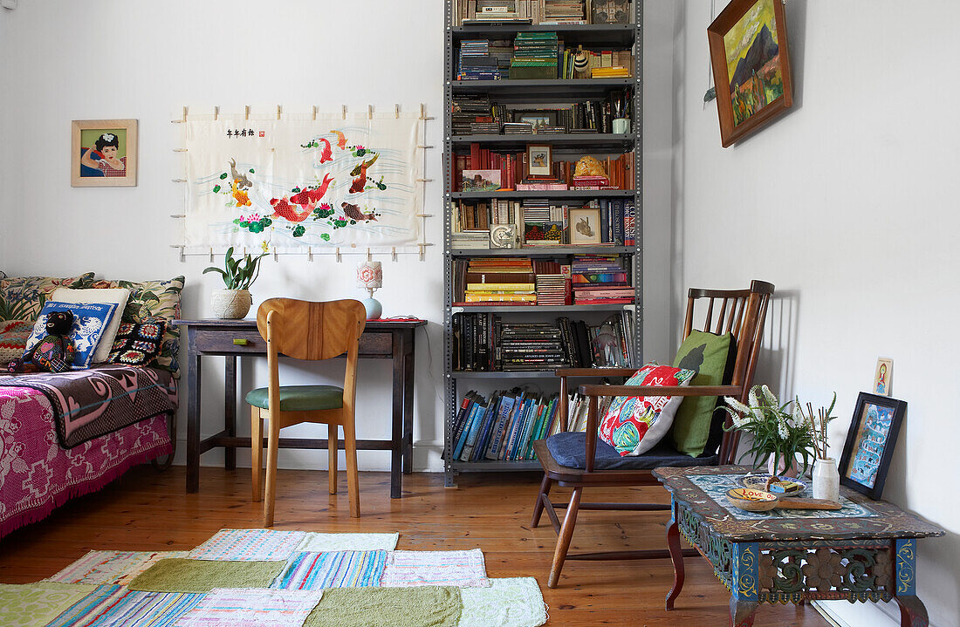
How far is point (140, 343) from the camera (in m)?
3.268
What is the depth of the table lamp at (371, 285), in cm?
324.2
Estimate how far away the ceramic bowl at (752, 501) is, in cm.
147.1
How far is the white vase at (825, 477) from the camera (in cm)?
151.4
